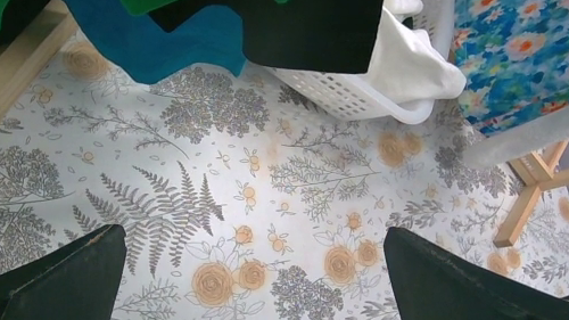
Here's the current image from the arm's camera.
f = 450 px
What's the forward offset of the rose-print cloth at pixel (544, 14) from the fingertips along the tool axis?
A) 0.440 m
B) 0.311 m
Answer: B)
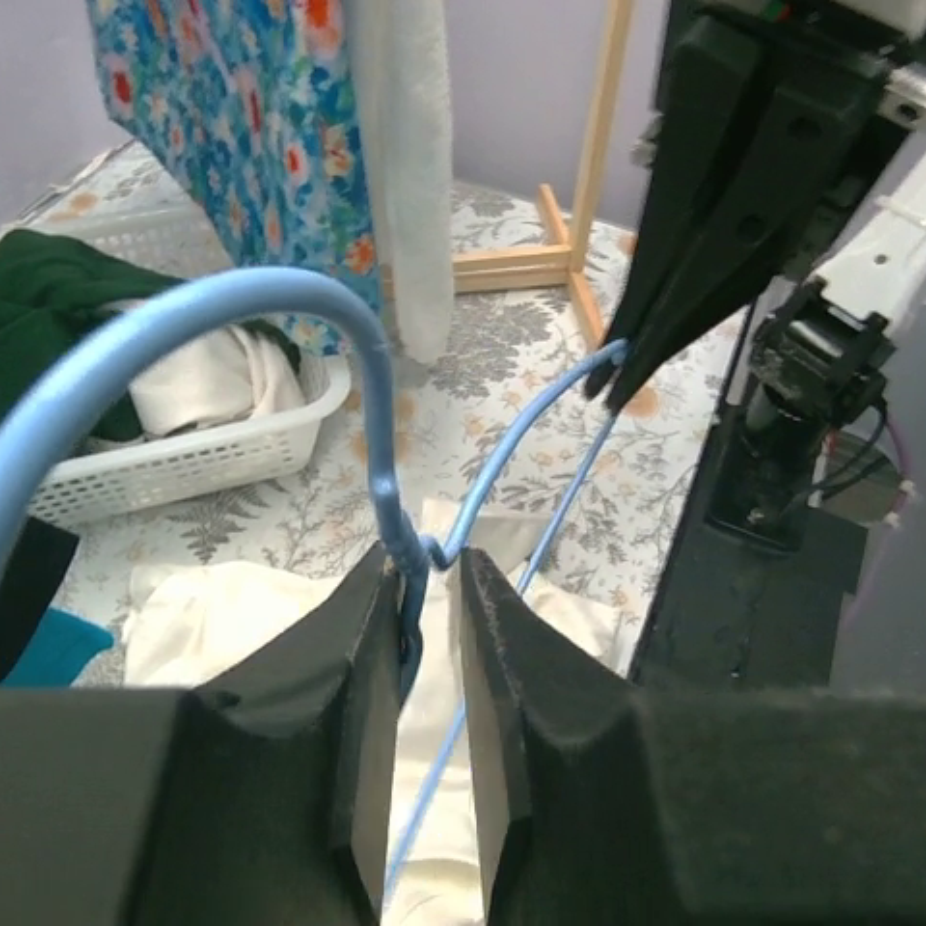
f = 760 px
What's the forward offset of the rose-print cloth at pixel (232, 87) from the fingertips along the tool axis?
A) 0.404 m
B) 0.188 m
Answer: A)
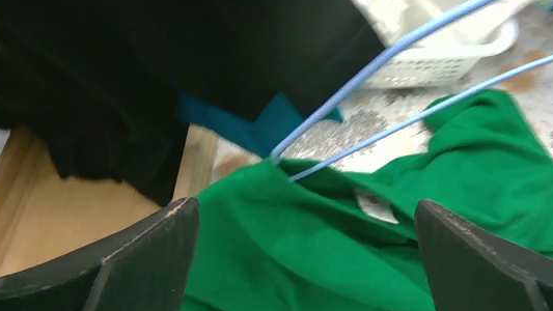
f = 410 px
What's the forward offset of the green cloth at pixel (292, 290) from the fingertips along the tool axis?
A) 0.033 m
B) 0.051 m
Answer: B)
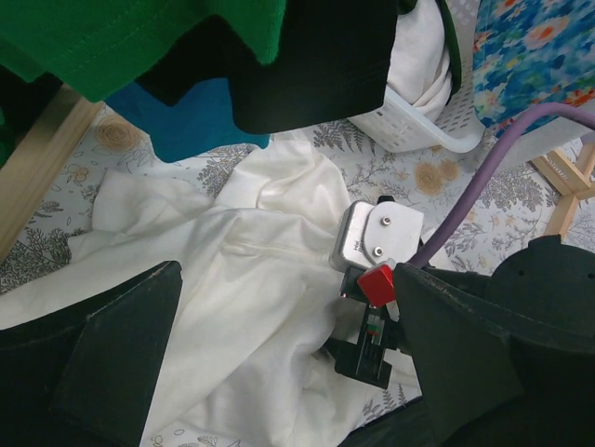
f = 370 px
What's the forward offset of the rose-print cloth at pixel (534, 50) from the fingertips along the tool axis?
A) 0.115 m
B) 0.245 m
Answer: B)
